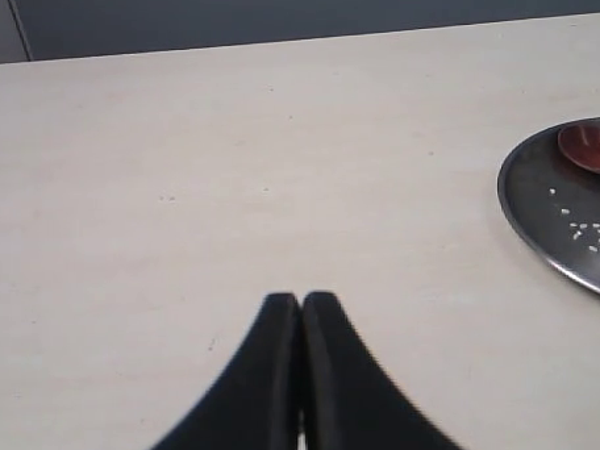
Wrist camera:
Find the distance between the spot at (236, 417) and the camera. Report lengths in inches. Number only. 3.1
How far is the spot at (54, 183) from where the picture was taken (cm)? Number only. 48.9
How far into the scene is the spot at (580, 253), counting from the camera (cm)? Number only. 39.5
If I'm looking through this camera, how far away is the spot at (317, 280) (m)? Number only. 0.393
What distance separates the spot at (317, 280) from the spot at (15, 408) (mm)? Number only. 174
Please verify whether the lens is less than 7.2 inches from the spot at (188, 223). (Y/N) N
